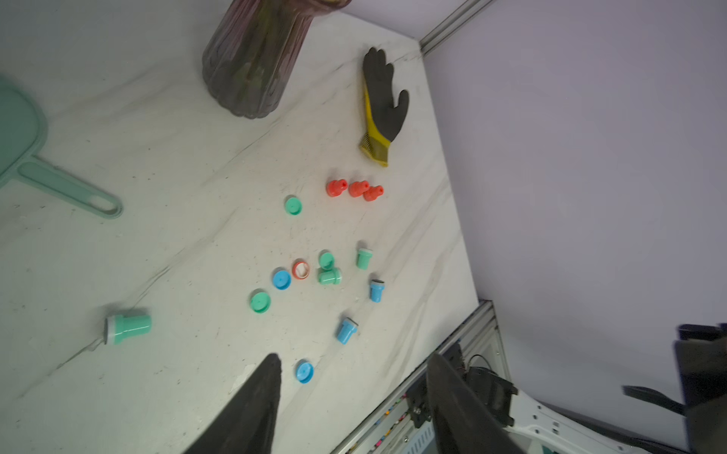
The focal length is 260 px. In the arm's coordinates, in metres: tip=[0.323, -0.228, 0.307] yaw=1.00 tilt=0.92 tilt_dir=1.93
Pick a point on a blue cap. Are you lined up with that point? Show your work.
Blue cap: pixel (281, 279)
Where the gripper would land if lowered straight down: (216, 310)
Gap right in the image: about 0.081 m
Gap up in the image: about 0.037 m
Image right, in the arm's axes = (cos(yaw), sin(yaw)) = (cos(1.00), sin(1.00)) = (0.540, 0.841)
Image up, in the arm's axes = (-sin(yaw), cos(yaw)) = (-0.841, 0.540)
Move = gap right * image right + gap up * image up = 0.081 * (0.540, 0.841) + 0.037 * (-0.841, 0.540) = (0.013, 0.088) m
New position = tip + move = (0.323, -0.228) + (0.013, 0.088) = (0.336, -0.140) m
Length of the move = sqrt(0.013^2 + 0.088^2) = 0.089 m
Lined up (within 0.02 m)? 0.089 >= 0.02, so no
